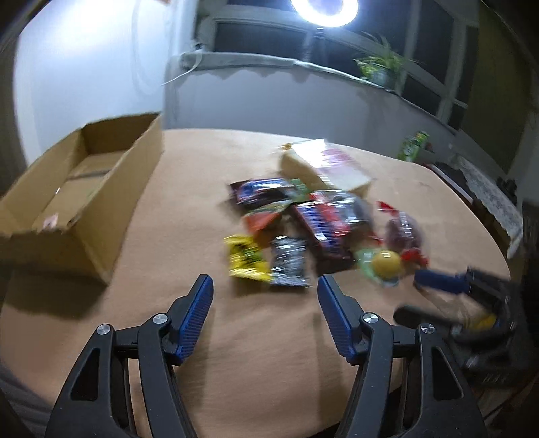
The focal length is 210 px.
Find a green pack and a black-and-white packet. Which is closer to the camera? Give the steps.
Green pack: at (412, 145), depth ~ 78.1 cm
Black-and-white packet: at (289, 261), depth ~ 15.5 cm
Compare the depths: 15.5 < 78.1
Closer to the camera: black-and-white packet
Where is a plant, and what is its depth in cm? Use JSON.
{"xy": [380, 67], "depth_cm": 57.3}
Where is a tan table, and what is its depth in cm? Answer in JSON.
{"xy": [253, 353], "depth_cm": 10.7}
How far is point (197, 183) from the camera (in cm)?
23.0
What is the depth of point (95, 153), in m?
0.258
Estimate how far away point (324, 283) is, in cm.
10.8
